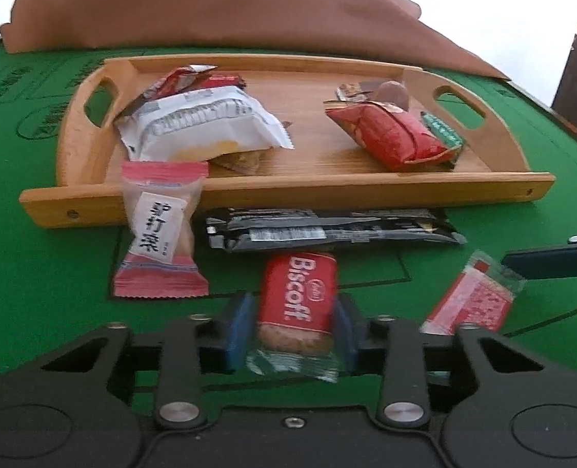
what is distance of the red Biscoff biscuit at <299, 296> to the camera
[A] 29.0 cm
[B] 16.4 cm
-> [B] 16.4 cm
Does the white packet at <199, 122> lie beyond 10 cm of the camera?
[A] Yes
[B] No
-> [A] Yes
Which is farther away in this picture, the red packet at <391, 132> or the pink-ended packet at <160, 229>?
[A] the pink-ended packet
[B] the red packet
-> [B] the red packet
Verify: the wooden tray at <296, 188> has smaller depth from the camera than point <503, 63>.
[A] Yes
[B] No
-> [A] Yes
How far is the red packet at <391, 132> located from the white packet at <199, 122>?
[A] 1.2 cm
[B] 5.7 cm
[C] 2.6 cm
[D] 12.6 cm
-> [D] 12.6 cm
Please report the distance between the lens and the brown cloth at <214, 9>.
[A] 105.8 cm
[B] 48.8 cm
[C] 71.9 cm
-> [B] 48.8 cm
